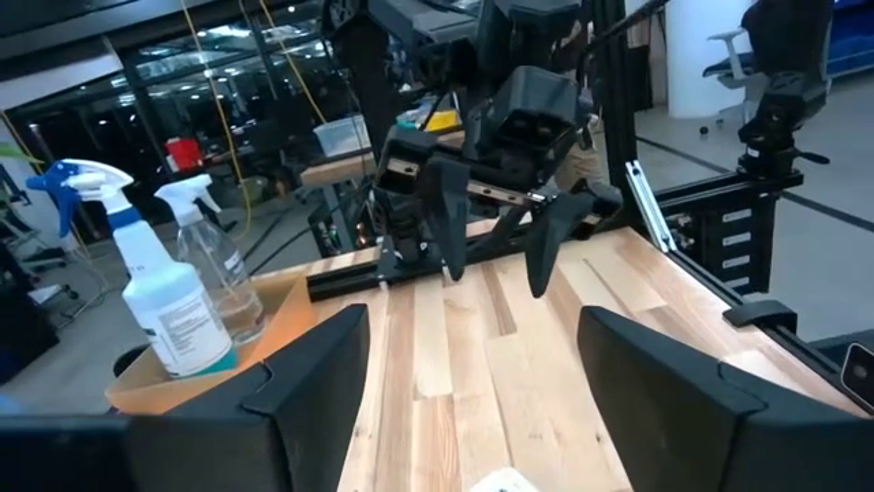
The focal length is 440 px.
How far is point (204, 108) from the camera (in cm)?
454.8
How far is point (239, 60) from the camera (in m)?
4.449
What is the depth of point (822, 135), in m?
3.282
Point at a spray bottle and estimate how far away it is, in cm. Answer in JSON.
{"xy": [208, 248], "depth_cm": 63.4}
